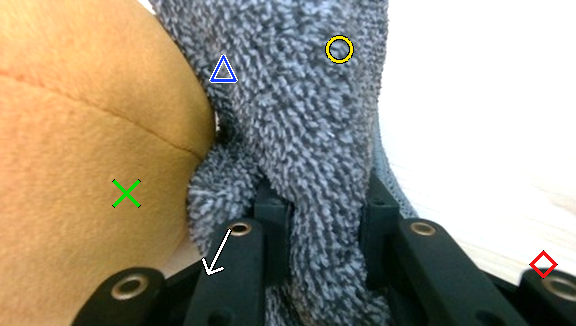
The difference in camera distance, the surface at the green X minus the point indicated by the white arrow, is 30mm.
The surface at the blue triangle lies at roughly 78mm from the camera.
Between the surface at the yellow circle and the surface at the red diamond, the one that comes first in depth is the surface at the yellow circle.
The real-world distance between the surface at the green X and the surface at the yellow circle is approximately 73mm.
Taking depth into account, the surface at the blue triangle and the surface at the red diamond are 133mm apart.
